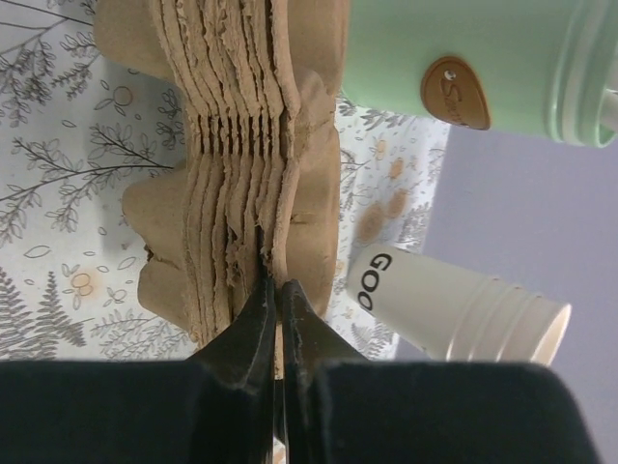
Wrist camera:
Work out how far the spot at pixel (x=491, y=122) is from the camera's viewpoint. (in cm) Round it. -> Maybe 24 cm.
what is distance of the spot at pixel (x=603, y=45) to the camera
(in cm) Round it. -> The depth is 18 cm.
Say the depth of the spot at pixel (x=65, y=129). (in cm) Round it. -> Maybe 18 cm.
